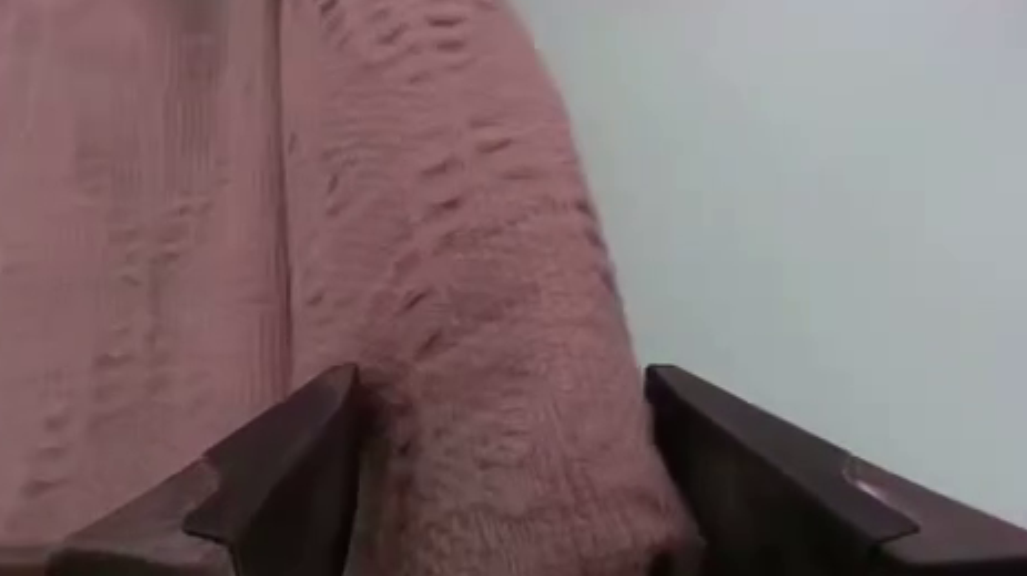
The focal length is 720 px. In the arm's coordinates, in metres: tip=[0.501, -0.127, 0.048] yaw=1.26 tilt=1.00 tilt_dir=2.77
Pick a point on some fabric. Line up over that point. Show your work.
Fabric: pixel (149, 160)
Going straight down, the gripper lands at: (501, 403)
Gap right in the image ≈ -0.078 m
Gap up in the image ≈ 0.078 m
Image right, in the arm's axes = (cos(yaw), sin(yaw)) = (cos(1.26), sin(1.26)) = (0.306, 0.952)
Image up, in the arm's axes = (-sin(yaw), cos(yaw)) = (-0.952, 0.306)
Move = gap right · image right + gap up · image up = -0.078 · (0.306, 0.952) + 0.078 · (-0.952, 0.306) = (-0.098, -0.050) m
Goal = tip + move = (0.501, -0.127) + (-0.098, -0.050) = (0.403, -0.177) m
Distance to move = √((-0.098)² + (-0.050)²) = 0.110 m
Lined up before the move (within 0.02 m)? 0.110 ≥ 0.02, so no
